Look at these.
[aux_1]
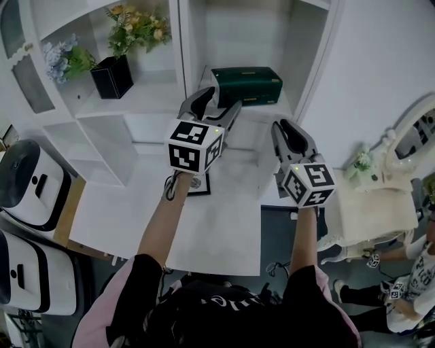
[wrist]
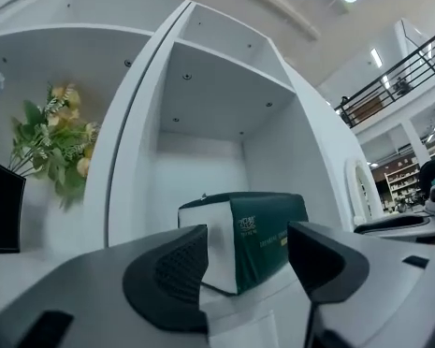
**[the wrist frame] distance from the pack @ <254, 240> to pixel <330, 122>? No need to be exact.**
143 cm

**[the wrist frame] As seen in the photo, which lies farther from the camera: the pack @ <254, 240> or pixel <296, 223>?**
the pack @ <254, 240>

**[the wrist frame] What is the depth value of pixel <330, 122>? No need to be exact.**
98 cm

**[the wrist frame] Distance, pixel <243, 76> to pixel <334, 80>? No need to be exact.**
588 cm

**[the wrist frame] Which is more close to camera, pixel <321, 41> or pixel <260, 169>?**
pixel <260, 169>

